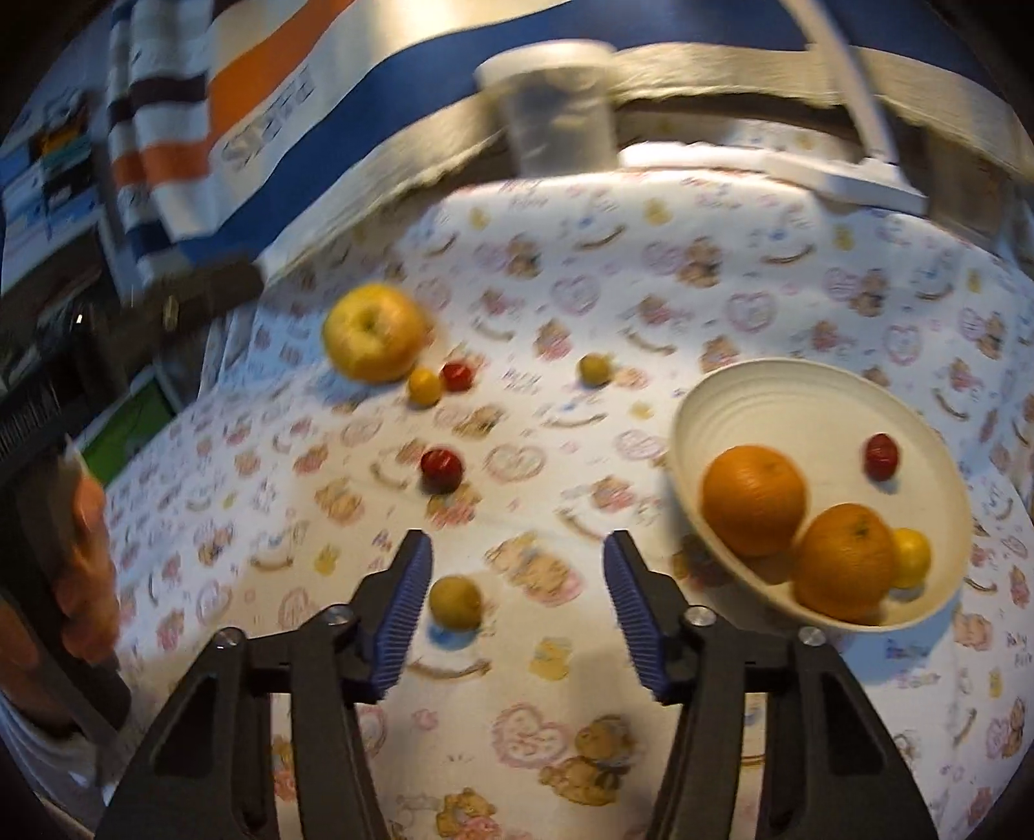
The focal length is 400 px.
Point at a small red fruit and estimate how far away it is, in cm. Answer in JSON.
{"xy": [439, 464], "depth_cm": 21.9}
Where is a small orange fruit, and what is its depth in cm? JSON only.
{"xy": [751, 488], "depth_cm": 13.9}
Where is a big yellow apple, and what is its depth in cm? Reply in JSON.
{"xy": [375, 331], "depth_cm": 30.3}
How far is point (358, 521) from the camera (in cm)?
21.7
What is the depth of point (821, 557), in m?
0.11
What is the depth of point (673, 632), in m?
0.07
